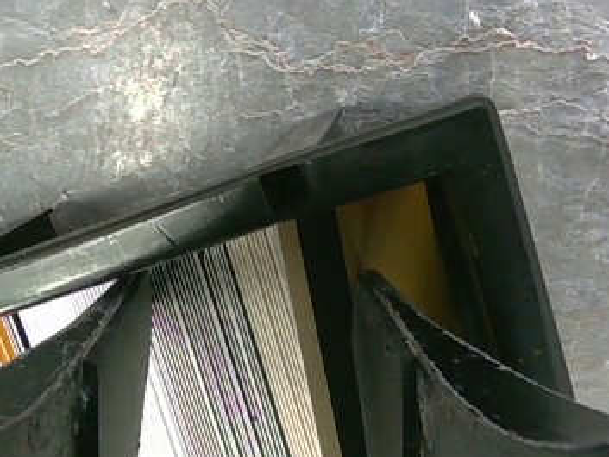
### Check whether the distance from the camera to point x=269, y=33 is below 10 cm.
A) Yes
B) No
B

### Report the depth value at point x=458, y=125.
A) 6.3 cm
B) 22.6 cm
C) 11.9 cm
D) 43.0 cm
C

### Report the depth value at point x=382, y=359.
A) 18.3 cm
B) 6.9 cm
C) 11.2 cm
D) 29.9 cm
C

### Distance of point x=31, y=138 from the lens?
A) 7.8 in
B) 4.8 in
A

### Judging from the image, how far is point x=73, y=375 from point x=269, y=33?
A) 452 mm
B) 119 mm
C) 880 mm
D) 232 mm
B

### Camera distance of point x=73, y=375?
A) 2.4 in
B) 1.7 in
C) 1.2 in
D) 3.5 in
D

